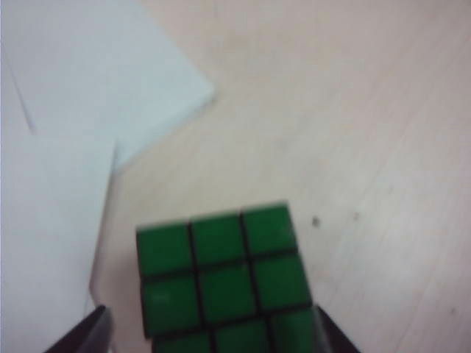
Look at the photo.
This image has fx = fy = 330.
Question: how far is the cube near (218,234) in front of gripper along the direction its pointing
(in cm) Number only.
Answer: 2.9

Question: In the wrist camera's image, what's the vertical gap between the cube near (218,234) and the gripper's pointing direction? (in cm)
Answer: 0.4 up

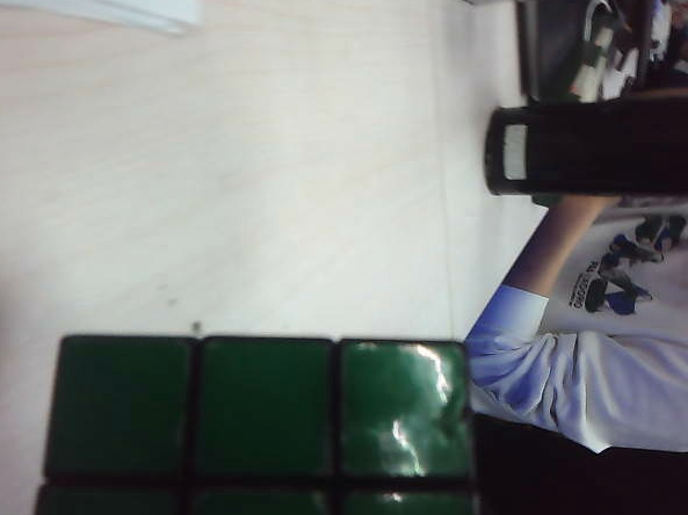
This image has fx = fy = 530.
Question: In the wrist camera's image, what's the vertical gap between the cube near (405,425) and the gripper's pointing direction? (in cm)
Answer: 2.0 up

